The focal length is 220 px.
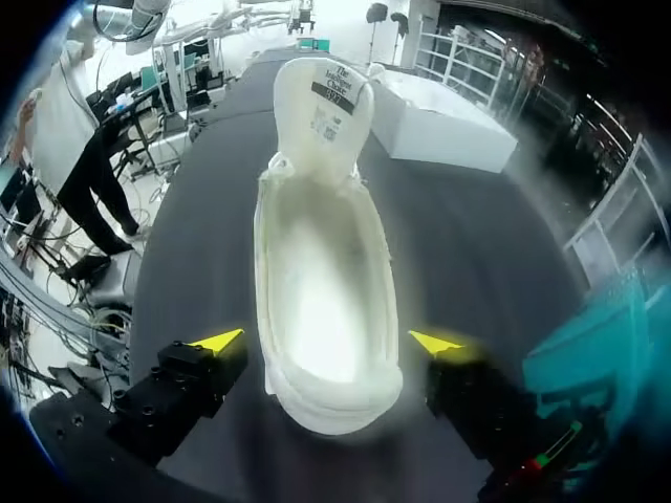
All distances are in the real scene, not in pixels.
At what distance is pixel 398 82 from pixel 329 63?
54.8 cm

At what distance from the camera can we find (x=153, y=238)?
0.723 feet

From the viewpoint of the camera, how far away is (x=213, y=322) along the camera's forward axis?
17.5 centimetres

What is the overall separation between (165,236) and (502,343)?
418mm

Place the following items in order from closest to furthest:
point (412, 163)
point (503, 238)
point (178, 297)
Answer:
point (178, 297)
point (503, 238)
point (412, 163)

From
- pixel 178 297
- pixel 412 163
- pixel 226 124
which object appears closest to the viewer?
pixel 178 297

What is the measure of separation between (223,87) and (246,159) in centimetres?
297.8

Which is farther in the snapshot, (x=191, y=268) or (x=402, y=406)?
(x=191, y=268)

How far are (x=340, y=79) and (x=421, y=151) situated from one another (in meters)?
0.274

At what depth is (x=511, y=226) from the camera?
27.1 centimetres

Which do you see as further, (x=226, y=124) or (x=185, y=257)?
(x=226, y=124)

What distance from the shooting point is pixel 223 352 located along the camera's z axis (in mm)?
79

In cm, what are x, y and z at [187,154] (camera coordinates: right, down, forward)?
(-26.9, -18.7, 32.8)

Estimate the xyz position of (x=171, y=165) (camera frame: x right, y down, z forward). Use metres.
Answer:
(-1.357, -0.758, 1.448)

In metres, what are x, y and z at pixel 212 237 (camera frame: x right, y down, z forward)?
(-0.132, -0.017, 0.226)

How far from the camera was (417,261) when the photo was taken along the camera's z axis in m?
0.223

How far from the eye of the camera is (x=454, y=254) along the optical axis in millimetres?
232

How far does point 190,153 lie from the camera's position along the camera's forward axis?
330 mm

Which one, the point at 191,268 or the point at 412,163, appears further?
the point at 412,163

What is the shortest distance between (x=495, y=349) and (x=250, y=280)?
26.6cm

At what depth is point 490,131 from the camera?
0.901 feet

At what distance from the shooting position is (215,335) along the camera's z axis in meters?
0.169

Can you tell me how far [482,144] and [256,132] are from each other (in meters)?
0.432
